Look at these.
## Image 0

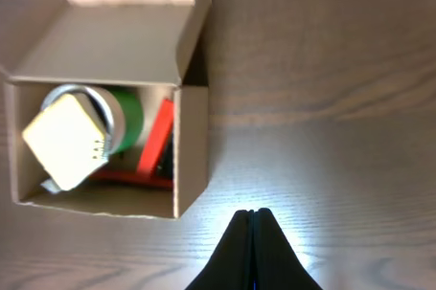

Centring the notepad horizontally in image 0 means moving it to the right.
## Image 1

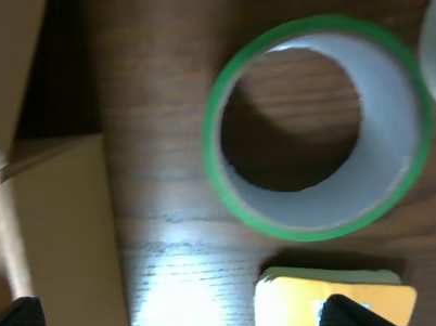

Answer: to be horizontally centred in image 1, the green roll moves left.
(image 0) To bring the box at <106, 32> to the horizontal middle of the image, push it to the right.
